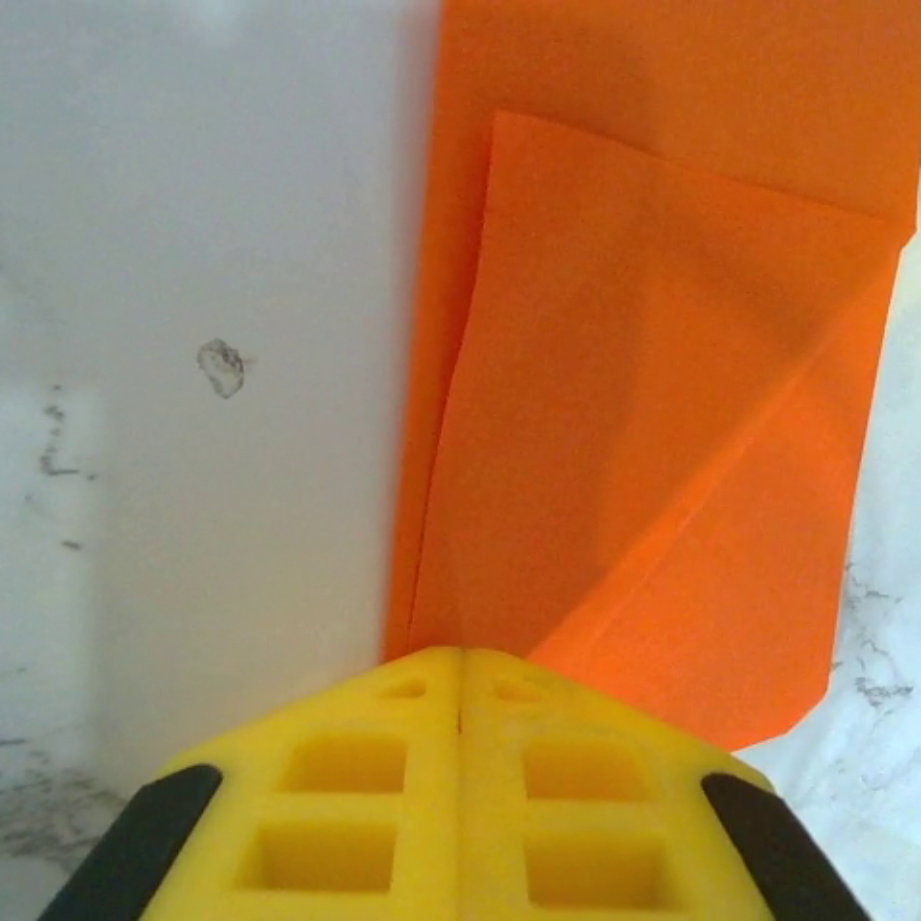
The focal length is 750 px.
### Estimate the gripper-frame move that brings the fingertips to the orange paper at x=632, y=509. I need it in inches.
right by 0.9 inches, then up by 0.6 inches, then forward by 0.7 inches

